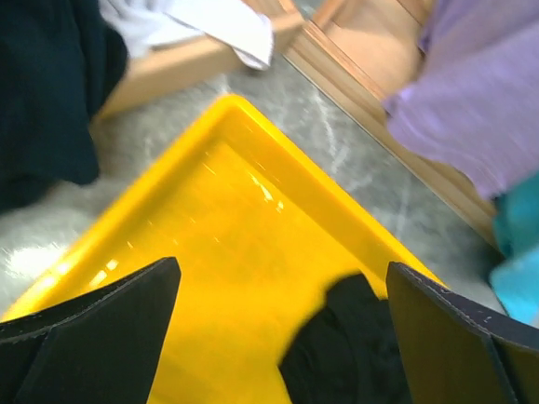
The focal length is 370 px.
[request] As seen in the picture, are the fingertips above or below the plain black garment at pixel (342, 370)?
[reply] Above
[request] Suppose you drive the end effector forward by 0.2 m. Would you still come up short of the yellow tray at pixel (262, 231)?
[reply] No
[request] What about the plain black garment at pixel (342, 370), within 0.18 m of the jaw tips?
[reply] No
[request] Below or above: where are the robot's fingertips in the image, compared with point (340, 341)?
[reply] Above
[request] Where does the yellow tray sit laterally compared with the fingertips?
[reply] 0.030 m left
